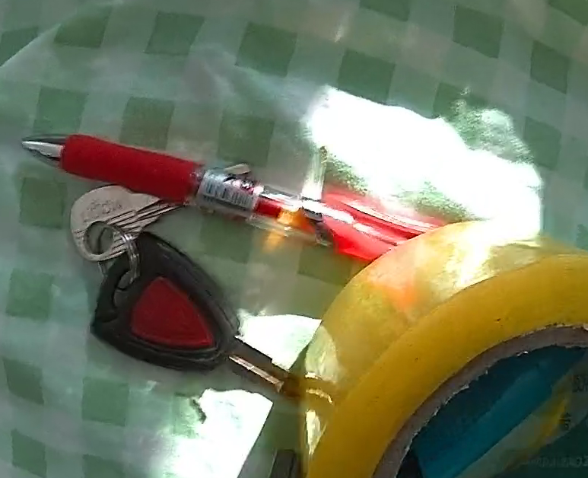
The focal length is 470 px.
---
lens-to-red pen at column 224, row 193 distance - 10.4 cm
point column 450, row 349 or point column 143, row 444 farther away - point column 143, row 444
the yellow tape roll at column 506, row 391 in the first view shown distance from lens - 9.1 cm
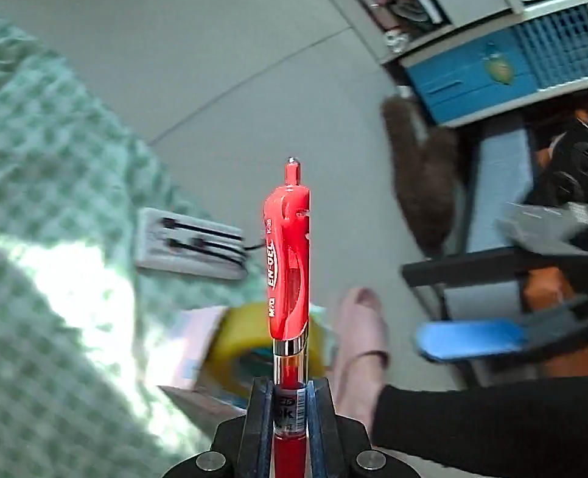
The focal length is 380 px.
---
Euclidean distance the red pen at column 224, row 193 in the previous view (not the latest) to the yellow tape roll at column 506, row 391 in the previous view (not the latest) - 7.6 cm
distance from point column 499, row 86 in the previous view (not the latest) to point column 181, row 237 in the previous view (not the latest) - 8.6 cm
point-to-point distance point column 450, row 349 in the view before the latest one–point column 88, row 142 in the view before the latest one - 8.9 cm
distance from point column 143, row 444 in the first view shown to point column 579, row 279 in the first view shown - 10.4 cm
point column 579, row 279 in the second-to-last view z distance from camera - 6.9 cm
